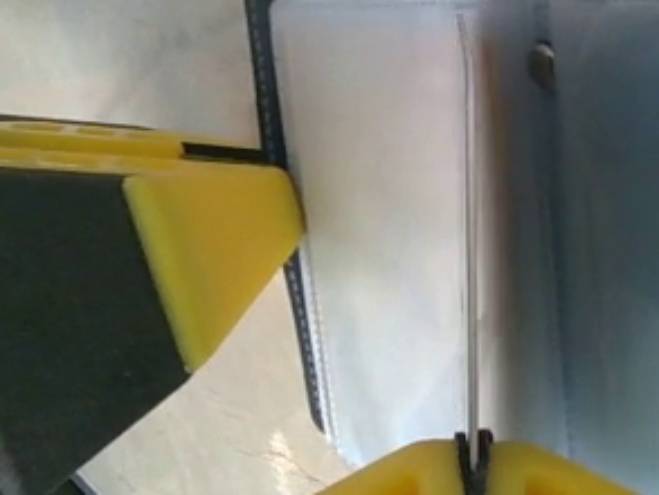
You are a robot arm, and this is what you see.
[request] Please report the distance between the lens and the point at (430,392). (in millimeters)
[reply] 158mm
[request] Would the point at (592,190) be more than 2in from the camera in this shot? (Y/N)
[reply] Y
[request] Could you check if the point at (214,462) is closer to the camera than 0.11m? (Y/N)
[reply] N
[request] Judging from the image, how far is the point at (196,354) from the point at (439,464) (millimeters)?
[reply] 83mm
